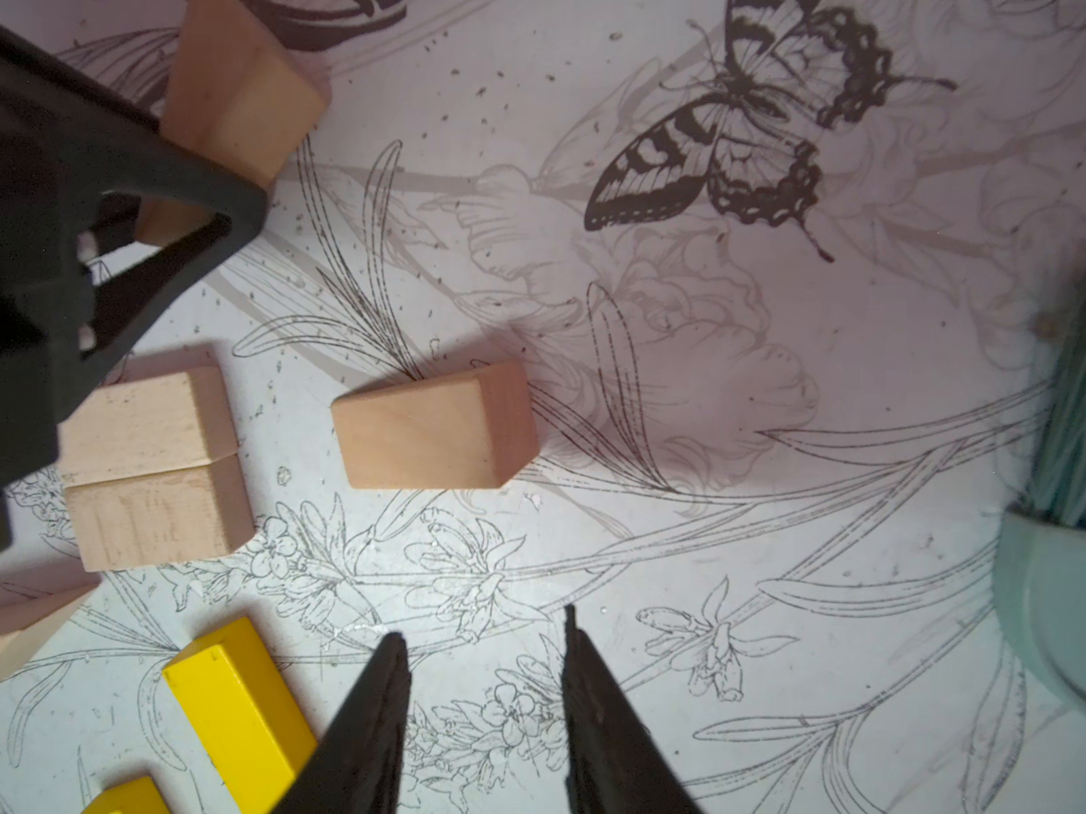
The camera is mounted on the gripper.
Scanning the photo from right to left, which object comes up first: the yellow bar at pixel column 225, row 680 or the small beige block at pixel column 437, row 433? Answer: The small beige block.
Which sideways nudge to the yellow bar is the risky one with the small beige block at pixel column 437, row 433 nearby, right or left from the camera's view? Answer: Right.
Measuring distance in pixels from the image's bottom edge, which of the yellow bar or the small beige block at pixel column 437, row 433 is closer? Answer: The yellow bar.
